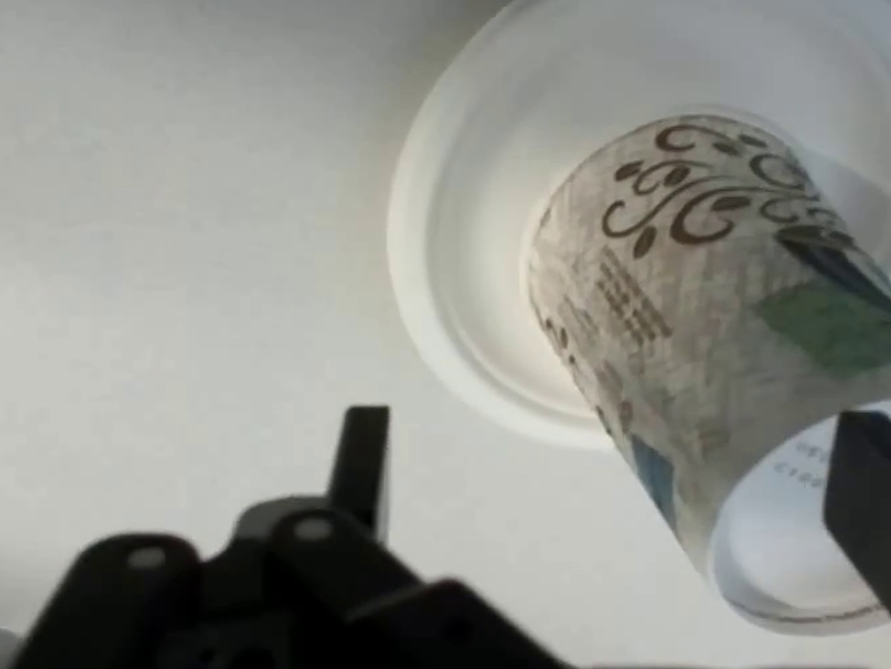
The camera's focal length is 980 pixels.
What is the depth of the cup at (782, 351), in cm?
20.2
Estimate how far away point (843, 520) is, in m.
0.161
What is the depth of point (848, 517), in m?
0.159
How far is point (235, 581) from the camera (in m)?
0.116
